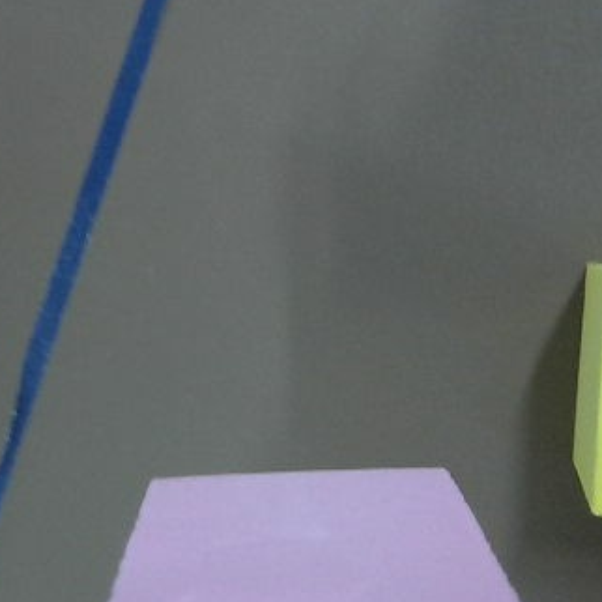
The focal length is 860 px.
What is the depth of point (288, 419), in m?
0.302
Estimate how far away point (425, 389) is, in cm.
28.9
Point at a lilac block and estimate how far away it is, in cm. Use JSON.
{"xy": [346, 584], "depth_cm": 10.9}
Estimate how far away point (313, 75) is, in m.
0.299
